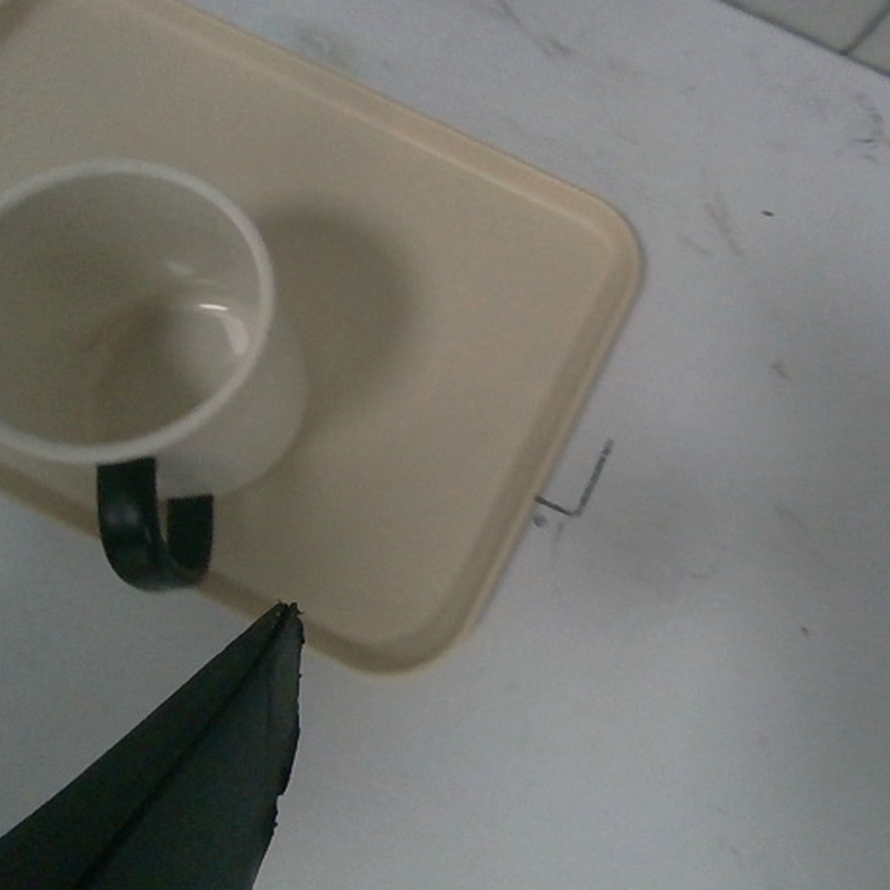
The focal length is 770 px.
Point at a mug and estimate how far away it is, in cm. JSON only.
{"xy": [111, 334], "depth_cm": 29.9}
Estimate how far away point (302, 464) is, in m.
0.303
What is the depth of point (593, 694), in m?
0.291
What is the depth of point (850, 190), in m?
0.373
